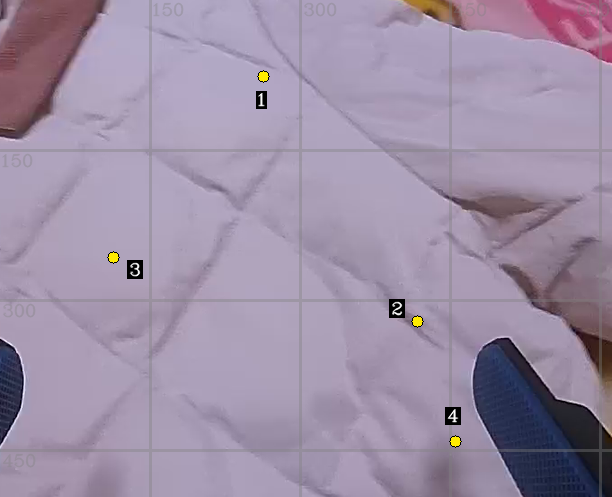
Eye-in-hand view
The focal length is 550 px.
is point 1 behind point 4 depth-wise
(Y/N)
Y
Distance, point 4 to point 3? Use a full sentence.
Measured point to point, point 4 and point 3 are 14.2 centimetres apart.
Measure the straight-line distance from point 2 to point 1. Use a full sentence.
The distance of point 2 from point 1 is about 13.3 centimetres.
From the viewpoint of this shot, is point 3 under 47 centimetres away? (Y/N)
Y
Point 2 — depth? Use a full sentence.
The depth of point 2 is 18.4 centimetres.
